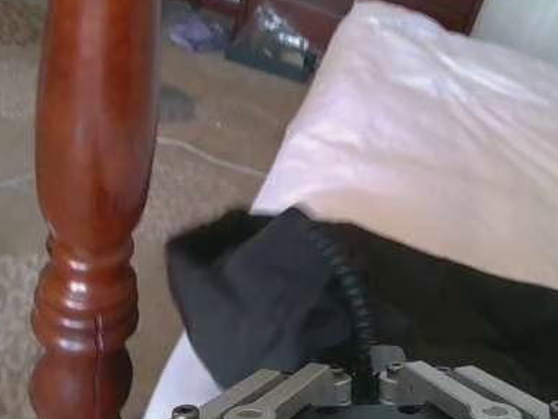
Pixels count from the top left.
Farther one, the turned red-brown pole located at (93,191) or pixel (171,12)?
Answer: Pixel (171,12)
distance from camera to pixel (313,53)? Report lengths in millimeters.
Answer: About 2890 mm
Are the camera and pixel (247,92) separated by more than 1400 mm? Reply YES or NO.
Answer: YES
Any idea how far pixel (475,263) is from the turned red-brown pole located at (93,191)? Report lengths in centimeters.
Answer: About 34.3 cm
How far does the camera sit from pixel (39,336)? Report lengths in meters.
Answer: About 0.578 m
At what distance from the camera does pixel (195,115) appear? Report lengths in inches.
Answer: About 83.9 in
